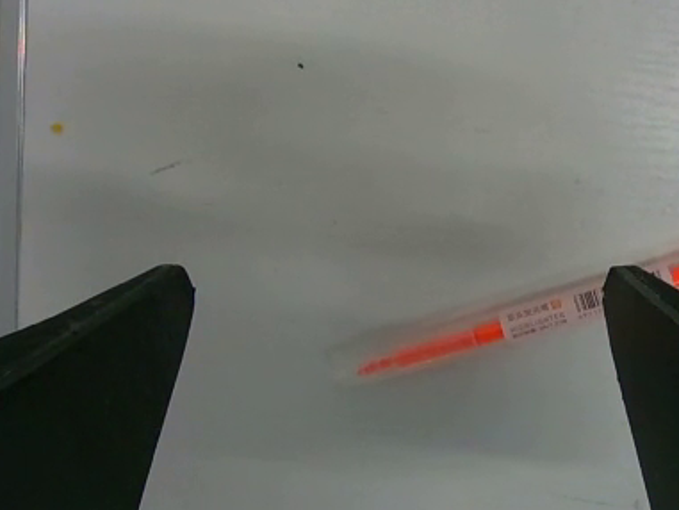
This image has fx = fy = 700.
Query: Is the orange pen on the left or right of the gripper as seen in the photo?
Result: right
